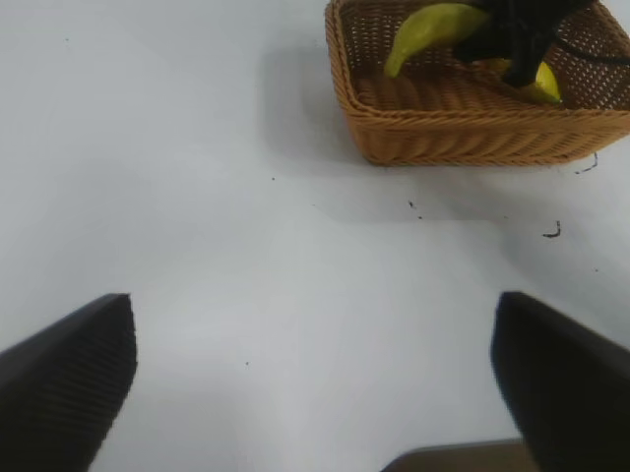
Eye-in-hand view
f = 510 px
Tell me the distance between the camera and the surface at column 446, row 78. A rough figure will do.

0.49 meters

Is the banana located at column 433, row 28 nearer than 0.3 meters to the camera or not? Yes or no?

no

Compare the depth of the basket located at column 472, row 138 and the surface at column 7, row 392. Which is farther?

the basket located at column 472, row 138

Estimate how far from the lens the surface at column 536, row 197 is. A rough figure will do.

0.42 meters

